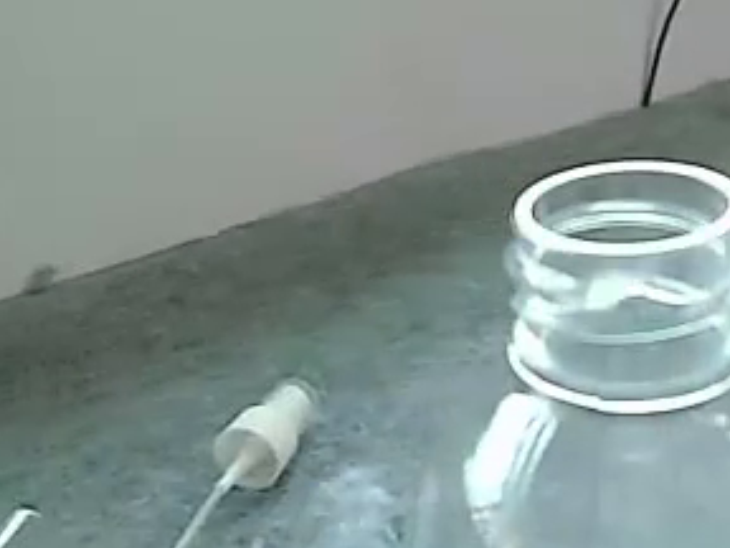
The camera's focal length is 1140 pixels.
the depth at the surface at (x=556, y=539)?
10.9cm
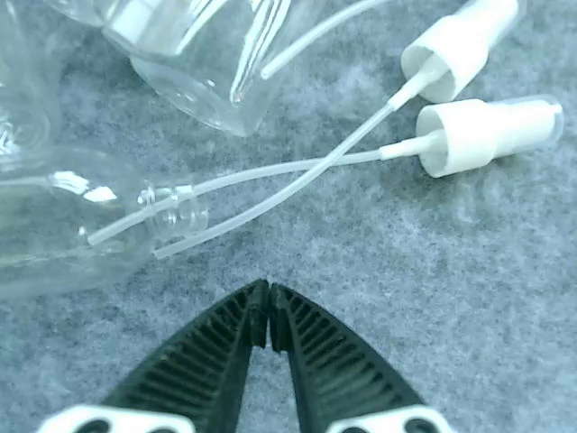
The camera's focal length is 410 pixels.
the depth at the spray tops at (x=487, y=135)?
12.6cm
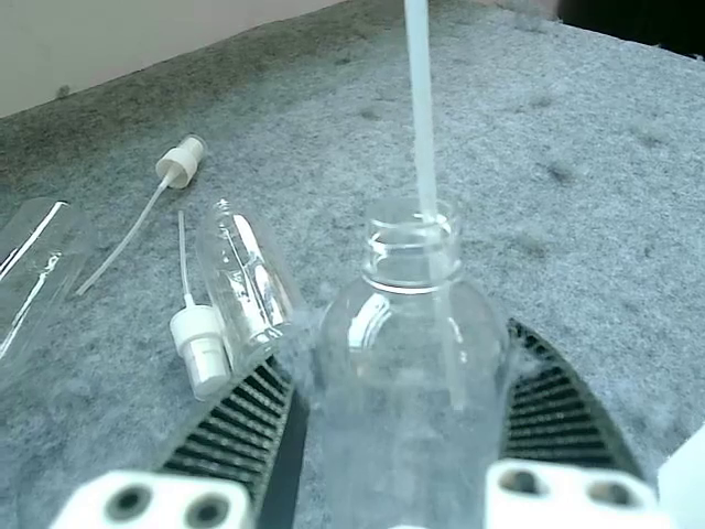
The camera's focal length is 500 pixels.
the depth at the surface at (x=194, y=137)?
35.5cm
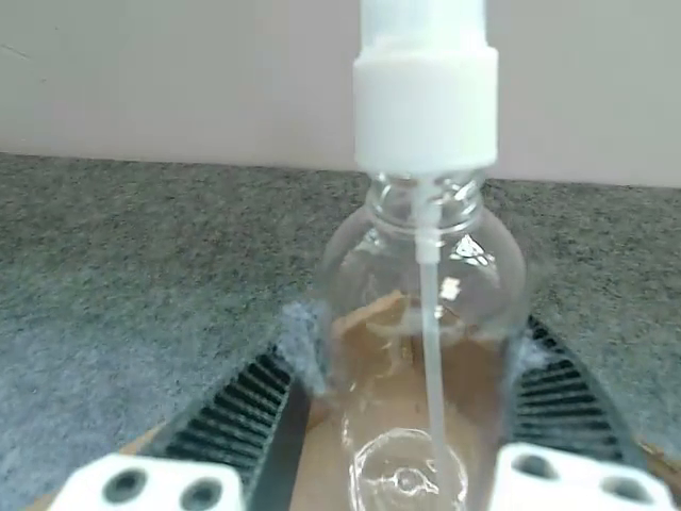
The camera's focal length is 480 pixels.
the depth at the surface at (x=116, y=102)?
33.3cm
